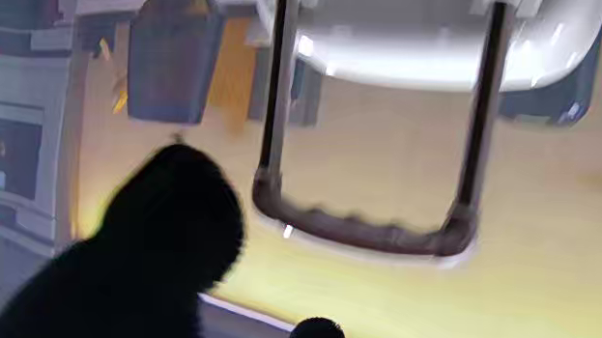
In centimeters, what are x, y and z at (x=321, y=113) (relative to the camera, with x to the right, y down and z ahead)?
(2.5, -5.7, 57.7)

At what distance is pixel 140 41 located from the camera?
2.524ft

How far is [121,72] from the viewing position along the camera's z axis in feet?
2.60

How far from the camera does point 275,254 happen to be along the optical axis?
0.60m

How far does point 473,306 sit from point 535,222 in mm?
95

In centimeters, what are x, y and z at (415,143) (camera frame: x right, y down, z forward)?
(11.1, -2.4, 50.4)

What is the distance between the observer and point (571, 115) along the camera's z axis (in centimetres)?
40.0

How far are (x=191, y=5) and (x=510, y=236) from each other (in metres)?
0.49

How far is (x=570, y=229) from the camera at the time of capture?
394 mm

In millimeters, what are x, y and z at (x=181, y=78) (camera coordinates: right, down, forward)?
(-145, -111, 727)

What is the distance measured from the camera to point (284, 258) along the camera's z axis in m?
0.59

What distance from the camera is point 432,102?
1.626 ft

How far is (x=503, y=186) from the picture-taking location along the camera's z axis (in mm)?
436

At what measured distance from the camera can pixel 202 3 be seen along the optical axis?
2.322ft
